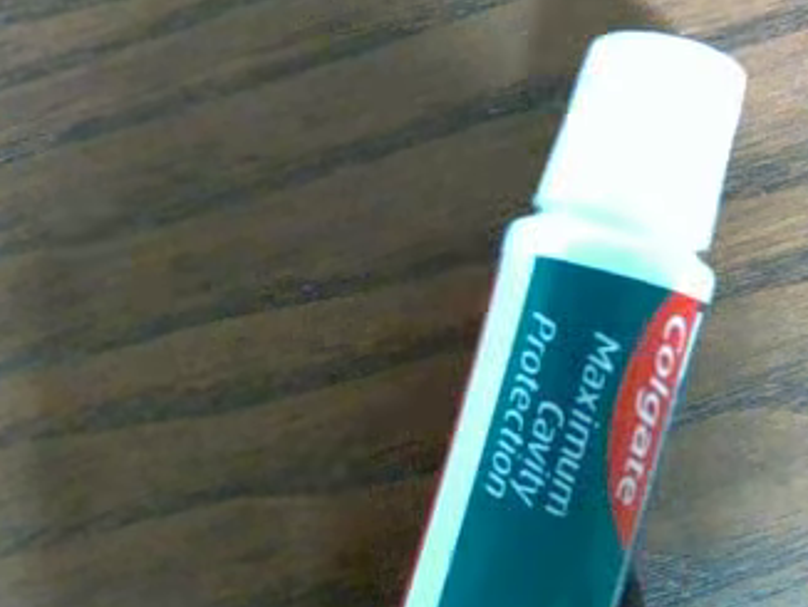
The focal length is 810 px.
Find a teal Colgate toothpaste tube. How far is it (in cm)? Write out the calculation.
Location: (568, 452)
Endpoints: (457, 427), (652, 482)
Span in the image = sqrt((652 - 457)**2 + (482 - 427)**2) = 203 px
True span ~ 2.0 cm
Distance = focal length * true span / span in the image = 810 * 2.0 / 203 = 8.0 cm
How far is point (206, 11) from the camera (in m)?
0.093
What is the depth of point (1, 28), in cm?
9.3
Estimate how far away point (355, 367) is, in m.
0.095
